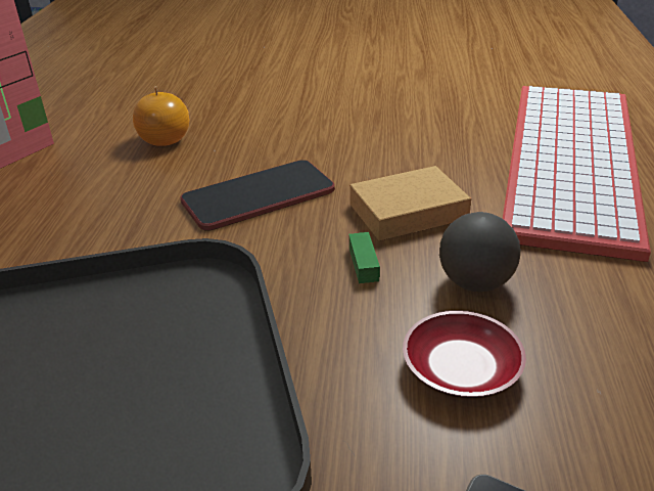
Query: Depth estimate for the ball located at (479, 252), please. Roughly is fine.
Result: 55 cm
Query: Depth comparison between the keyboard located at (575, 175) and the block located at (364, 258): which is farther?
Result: the keyboard
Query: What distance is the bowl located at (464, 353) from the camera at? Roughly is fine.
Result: 52 cm
